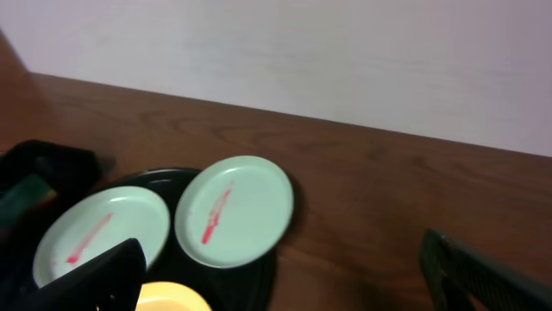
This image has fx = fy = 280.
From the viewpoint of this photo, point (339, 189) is 49.1 centimeters away.
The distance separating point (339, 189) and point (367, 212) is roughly 6.1 centimeters.
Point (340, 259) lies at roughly 40.0 centimeters from the camera.
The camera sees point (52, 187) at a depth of 48.1 centimeters.
